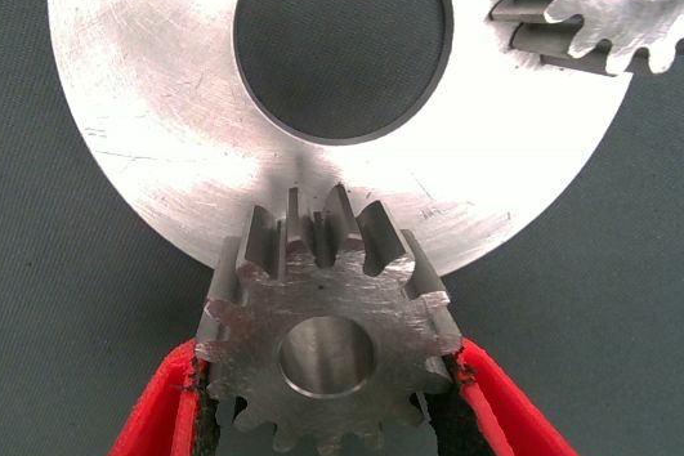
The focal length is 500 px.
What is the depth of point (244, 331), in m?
0.076
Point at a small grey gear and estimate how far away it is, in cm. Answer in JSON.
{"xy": [327, 348], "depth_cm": 8.5}
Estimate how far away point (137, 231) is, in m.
0.139
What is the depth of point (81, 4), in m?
0.111
